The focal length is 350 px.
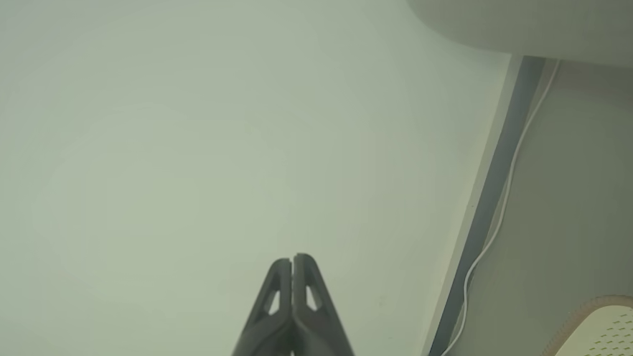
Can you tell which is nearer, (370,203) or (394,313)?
(370,203)

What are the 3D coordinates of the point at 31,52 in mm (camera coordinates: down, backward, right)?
(-188, -517, -422)

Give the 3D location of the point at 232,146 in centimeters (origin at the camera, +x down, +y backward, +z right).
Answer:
(-5.6, -63.3, -14.9)

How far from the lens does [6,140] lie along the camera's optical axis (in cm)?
54.8

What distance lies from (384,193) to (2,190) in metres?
0.699

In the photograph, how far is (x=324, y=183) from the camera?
0.694 metres

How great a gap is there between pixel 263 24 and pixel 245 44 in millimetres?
41

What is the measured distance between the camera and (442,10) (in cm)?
39.4

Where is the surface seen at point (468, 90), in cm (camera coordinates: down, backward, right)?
(-15.4, -68.4, 26.9)

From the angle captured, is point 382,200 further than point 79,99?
Yes

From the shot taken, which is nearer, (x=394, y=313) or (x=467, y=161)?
(x=467, y=161)

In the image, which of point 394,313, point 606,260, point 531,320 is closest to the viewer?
point 606,260

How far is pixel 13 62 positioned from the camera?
0.516 metres

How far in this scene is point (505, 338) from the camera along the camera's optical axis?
709 mm

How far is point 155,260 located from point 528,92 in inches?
30.53

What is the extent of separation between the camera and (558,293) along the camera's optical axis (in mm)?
597

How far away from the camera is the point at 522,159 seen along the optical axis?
71.6 cm

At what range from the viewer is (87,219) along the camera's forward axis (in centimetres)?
62.3

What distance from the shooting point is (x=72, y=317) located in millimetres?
690

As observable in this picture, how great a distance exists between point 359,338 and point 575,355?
534 millimetres

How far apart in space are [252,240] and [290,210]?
3.99 inches

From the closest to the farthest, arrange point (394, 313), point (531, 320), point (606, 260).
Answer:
point (606, 260) → point (531, 320) → point (394, 313)

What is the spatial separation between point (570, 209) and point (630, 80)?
0.199 meters
